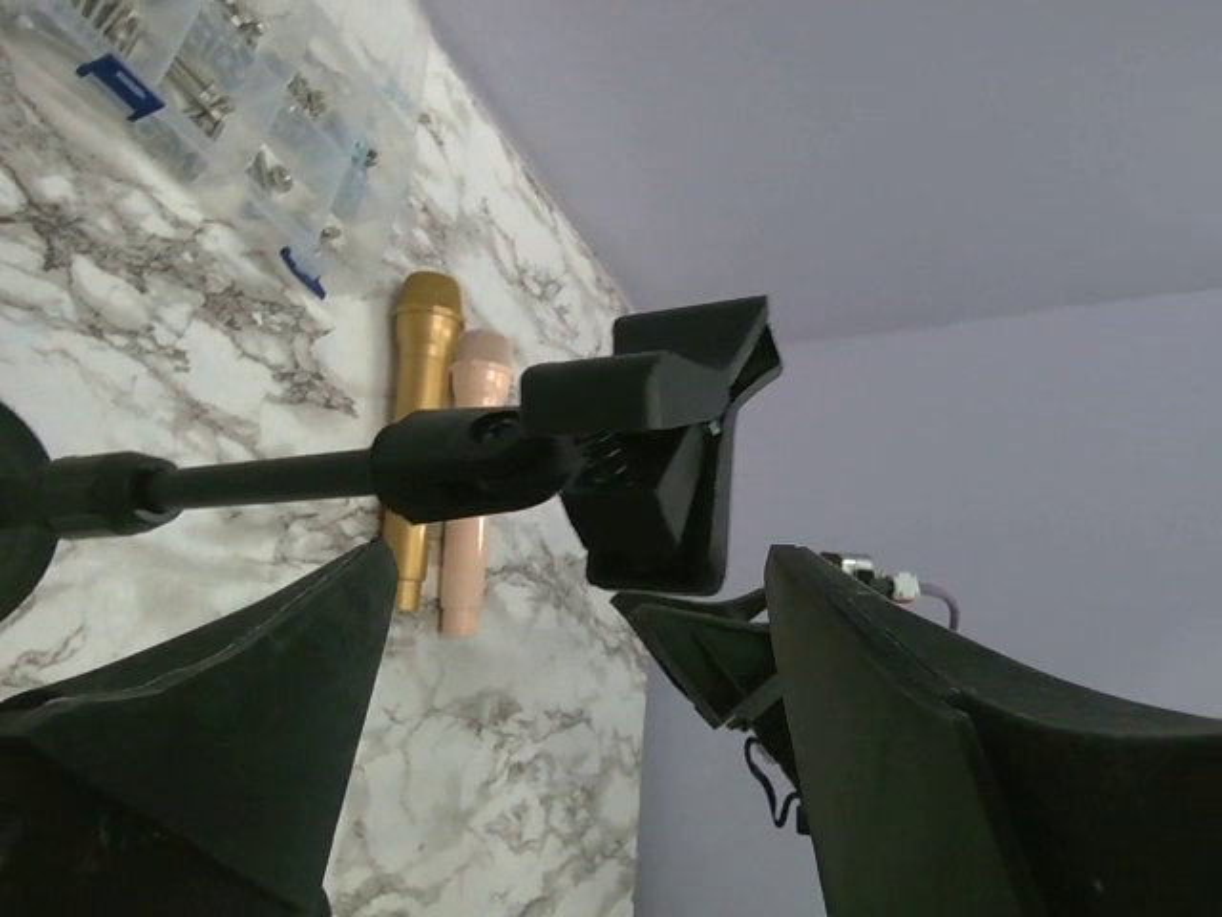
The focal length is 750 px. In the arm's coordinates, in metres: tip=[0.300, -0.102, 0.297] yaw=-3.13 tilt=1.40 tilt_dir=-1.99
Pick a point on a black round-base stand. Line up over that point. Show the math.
Black round-base stand: pixel (27, 549)
Going straight down, the gripper lands at: (584, 561)
Error right in the picture: about 0.045 m (measured parallel to the ground, though from here the point appears left of the landing spot)
Error up in the picture: about 0.021 m
Picture right, in the arm's axes = (cos(yaw), sin(yaw)) = (cos(-3.13), sin(-3.13)) = (-1.000, -0.012)
Picture up, in the arm's axes = (-sin(yaw), cos(yaw)) = (0.012, -1.000)
Move = error right * picture right + error up * picture up = 0.045 * (-1.000, -0.012) + 0.021 * (0.012, -1.000) = (-0.045, -0.022) m
Goal = tip + move = (0.300, -0.102) + (-0.045, -0.022) = (0.255, -0.124) m
Length of the move = sqrt((-0.045)^2 + (-0.022)^2) = 0.050 m
Already lined up (within 0.02 m)? 0.050 >= 0.02, so no
